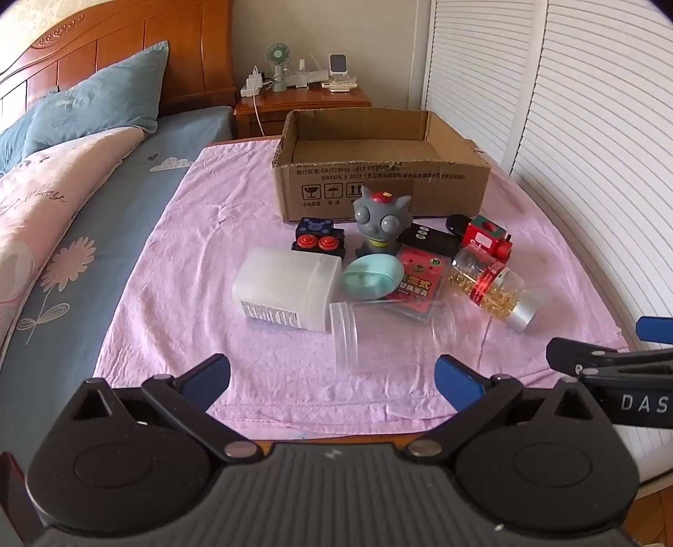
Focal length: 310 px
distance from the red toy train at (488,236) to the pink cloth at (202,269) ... 11.6 inches
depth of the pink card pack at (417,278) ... 11.4 inches
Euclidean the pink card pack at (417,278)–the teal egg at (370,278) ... 2.1 inches
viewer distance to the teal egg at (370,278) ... 10.4 inches
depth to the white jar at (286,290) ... 9.6 inches
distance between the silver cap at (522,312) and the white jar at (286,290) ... 7.8 inches
